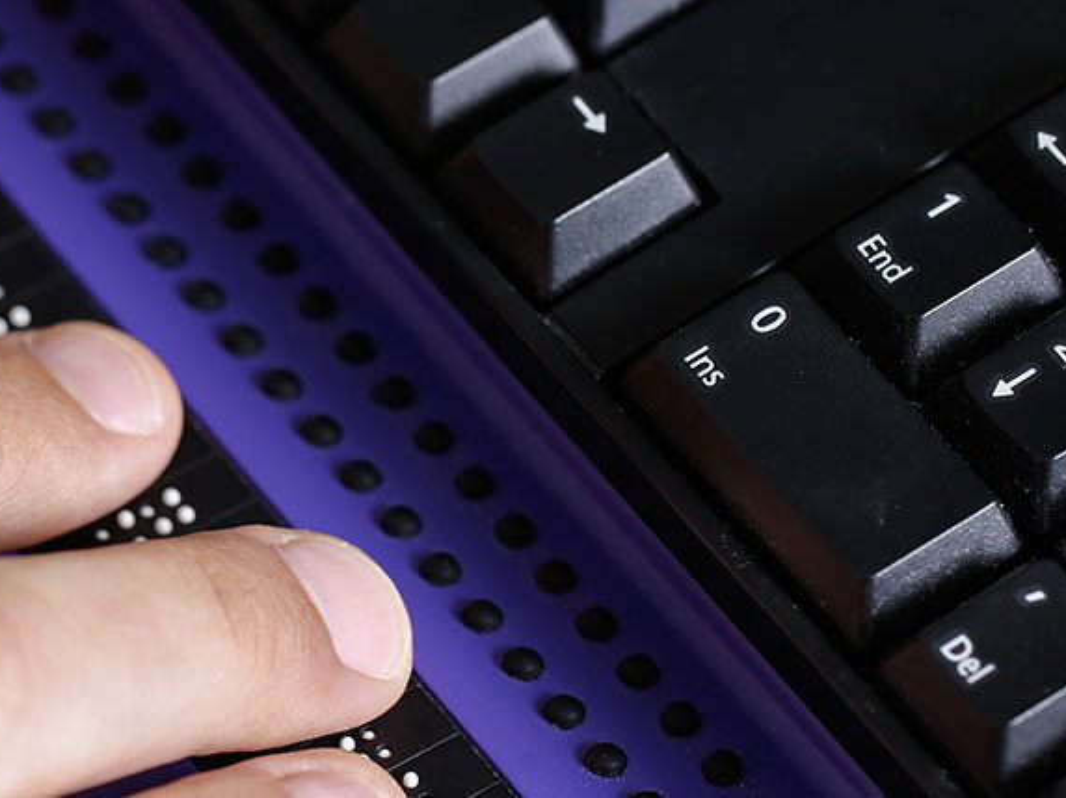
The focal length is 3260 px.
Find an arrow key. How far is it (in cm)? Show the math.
Location: (570, 186)
Opposite edges: (467, 220), (670, 151)
Apparent size = √((670 − 467)² + (220 − 151)²) = 214 px
Actual size ≈ 2.1 cm
Depth = focal length × actual size ÷ apparent size = 3260 × 2.1 ÷ 214 = 32.0 cm
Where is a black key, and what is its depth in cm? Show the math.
Location: (821, 451)
Opposite edges: (687, 328), (968, 585)
Apparent size = √((968 − 687)² + (585 − 328)²) = 381 px
Actual size ≈ 3.5 cm
Depth = focal length × actual size ÷ apparent size = 3260 × 3.5 ÷ 381 = 29.9 cm
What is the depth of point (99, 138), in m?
0.349
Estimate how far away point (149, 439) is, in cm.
32.0
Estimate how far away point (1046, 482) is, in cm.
29.6
